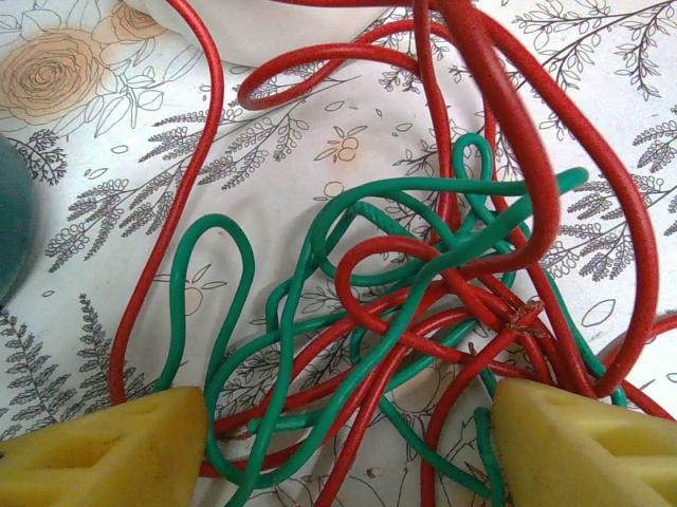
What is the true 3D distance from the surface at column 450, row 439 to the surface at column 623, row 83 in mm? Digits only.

122

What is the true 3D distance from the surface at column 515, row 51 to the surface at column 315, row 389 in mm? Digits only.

83

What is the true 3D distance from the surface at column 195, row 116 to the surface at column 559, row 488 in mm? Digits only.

136

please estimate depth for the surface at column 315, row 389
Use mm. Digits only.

100

